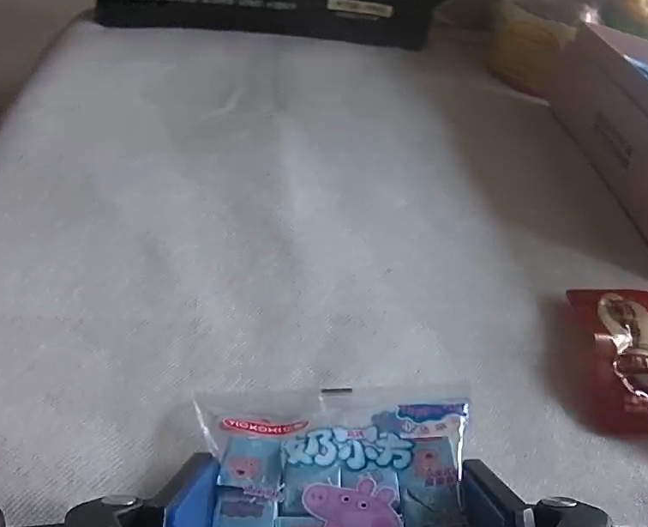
Of the point at column 445, row 213 and the point at column 297, row 246, the one farther from the camera is the point at column 445, row 213.
The camera sees the point at column 143, row 264 at a depth of 0.23 m.
The depth of the point at column 141, row 21 is 0.40 m.
From the viewpoint of this photo, the point at column 111, row 86 is 0.33 m away.
Checking the point at column 187, row 21 against the point at column 118, row 196, the farther from the camera turns out to be the point at column 187, row 21.
